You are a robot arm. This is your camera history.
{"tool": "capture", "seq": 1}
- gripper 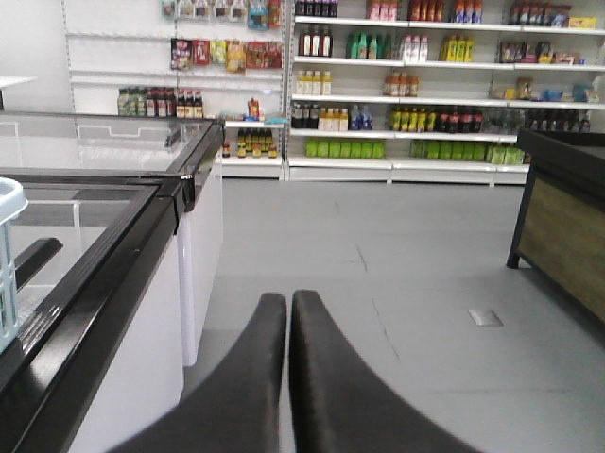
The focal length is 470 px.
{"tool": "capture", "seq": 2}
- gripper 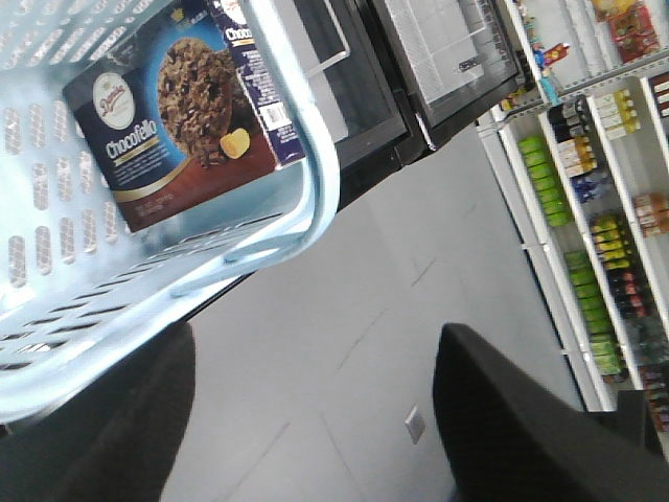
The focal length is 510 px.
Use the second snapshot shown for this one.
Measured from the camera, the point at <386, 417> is 2.0 meters away.
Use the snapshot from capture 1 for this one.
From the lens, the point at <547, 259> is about 2.2 meters away.
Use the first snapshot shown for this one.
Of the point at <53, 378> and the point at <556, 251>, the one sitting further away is the point at <556, 251>.
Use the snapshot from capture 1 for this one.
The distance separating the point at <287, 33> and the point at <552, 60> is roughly 2.2 meters.
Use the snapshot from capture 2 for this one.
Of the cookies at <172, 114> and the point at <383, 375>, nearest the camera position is the cookies at <172, 114>.
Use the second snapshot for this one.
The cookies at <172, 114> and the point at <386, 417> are 1.9 meters apart.
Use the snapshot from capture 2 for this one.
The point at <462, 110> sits 1.1 meters from the camera.
